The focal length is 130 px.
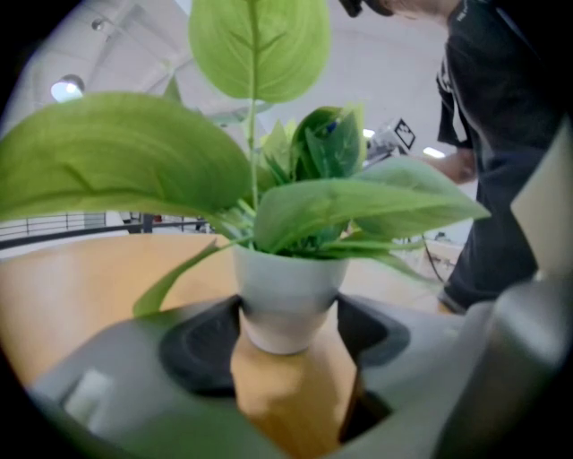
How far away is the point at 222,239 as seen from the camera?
557 millimetres

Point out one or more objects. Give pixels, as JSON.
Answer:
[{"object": "white pot", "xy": [288, 300]}]
